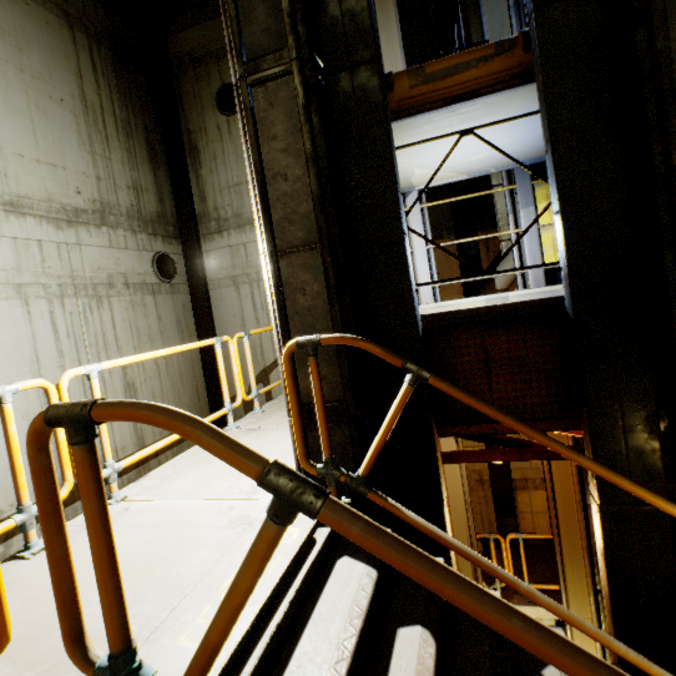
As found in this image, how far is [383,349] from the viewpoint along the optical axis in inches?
114

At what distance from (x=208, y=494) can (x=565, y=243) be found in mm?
3806

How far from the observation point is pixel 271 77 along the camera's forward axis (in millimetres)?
3282

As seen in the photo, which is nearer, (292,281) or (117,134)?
(292,281)

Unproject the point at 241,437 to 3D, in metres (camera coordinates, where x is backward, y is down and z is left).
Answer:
(-5.49, 1.31, 1.28)

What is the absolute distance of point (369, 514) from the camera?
3.51 m

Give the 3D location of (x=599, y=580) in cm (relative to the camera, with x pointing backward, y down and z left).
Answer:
(-679, 409, -444)

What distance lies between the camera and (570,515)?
6783 millimetres

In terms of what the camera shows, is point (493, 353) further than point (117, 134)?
No

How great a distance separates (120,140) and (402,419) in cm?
1005

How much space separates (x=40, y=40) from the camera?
8031 millimetres

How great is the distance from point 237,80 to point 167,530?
381 centimetres

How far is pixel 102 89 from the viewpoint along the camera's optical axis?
934cm

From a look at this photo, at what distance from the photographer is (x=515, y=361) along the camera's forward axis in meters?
3.63

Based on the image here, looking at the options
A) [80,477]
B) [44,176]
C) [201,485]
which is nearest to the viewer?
[80,477]

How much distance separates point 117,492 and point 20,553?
0.85 m

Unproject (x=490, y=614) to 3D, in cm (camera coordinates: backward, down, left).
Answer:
(-113, 76, -43)

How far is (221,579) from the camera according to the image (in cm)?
258

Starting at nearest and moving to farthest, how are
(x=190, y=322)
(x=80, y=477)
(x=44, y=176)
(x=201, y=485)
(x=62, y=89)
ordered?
(x=80, y=477) < (x=201, y=485) < (x=44, y=176) < (x=62, y=89) < (x=190, y=322)

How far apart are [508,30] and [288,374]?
6775 millimetres

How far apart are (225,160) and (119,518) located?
9694 millimetres

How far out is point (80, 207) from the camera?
852cm

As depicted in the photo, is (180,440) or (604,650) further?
(180,440)
